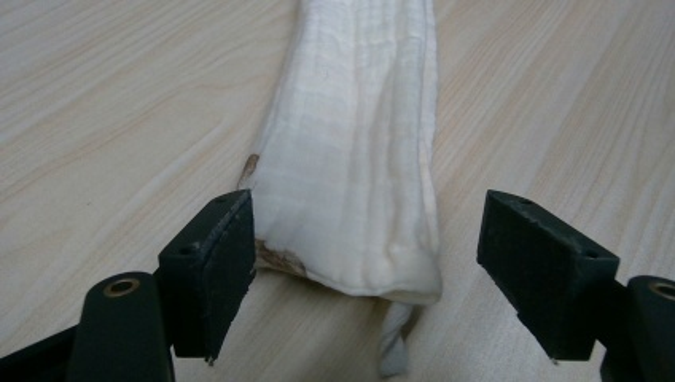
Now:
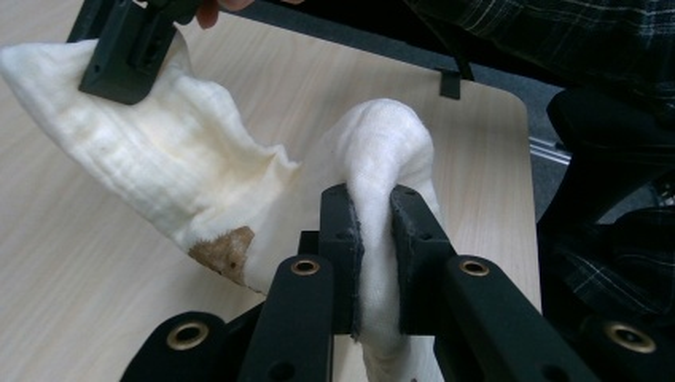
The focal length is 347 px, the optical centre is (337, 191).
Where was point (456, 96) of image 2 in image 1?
out of view
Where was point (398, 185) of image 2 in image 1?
moved
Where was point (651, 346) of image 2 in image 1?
on the gripper
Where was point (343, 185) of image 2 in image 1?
moved
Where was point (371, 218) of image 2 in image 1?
moved
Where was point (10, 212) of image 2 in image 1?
out of view
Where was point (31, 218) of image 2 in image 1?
out of view
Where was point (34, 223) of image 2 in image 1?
out of view
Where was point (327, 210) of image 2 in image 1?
on the gripper
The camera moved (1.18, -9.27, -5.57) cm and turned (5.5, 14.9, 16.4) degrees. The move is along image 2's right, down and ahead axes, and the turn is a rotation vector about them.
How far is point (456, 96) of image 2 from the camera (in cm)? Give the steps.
Same point in image 1: out of view, so can't triangulate
Depth: about 35.8 cm
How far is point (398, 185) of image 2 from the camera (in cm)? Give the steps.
Same point in image 1: it moved, so can't triangulate
Depth: about 10.5 cm
